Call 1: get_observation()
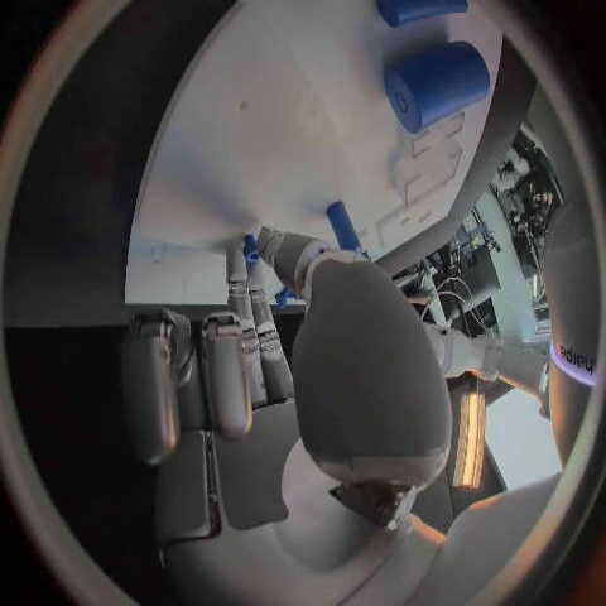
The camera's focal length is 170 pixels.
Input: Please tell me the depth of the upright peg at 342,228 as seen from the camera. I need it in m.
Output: 0.121 m
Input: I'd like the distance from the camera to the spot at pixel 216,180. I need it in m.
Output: 0.085 m
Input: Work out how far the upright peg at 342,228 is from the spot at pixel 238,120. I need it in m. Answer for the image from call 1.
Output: 0.090 m
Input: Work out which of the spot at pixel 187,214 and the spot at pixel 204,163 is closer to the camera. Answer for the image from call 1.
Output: the spot at pixel 204,163
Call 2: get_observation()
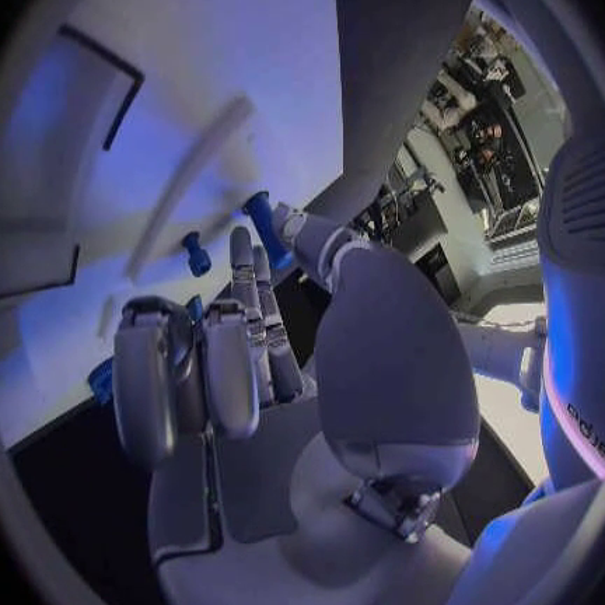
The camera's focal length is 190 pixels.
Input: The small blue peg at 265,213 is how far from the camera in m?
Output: 0.117 m
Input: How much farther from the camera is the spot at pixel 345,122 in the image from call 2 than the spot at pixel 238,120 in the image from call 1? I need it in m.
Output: 0.059 m
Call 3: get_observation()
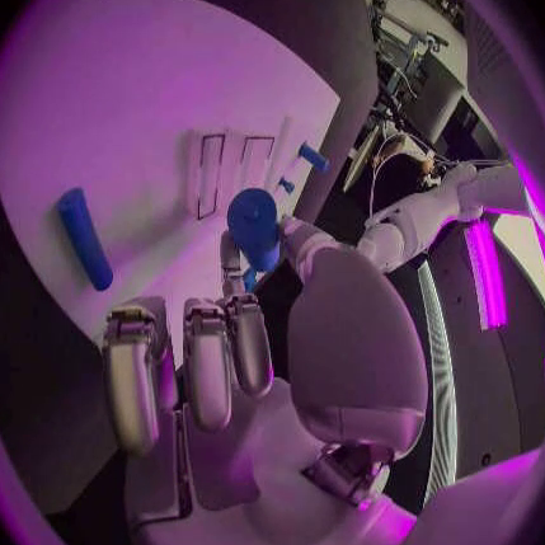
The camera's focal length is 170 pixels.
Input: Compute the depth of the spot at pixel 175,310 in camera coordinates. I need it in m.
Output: 0.186 m
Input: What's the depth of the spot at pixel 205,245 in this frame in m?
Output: 0.172 m
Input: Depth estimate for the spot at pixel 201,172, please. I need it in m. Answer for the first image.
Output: 0.076 m
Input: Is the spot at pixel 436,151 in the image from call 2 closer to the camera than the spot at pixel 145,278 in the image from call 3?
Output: no
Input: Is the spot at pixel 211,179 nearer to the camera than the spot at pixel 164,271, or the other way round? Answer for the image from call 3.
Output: the spot at pixel 211,179
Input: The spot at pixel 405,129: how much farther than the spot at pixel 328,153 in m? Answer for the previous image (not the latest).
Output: 0.056 m
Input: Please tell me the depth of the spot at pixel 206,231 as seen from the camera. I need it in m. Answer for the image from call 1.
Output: 0.115 m
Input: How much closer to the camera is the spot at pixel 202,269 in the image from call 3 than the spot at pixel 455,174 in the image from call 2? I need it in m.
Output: 1.880 m
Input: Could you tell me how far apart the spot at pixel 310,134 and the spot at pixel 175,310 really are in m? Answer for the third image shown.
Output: 0.271 m
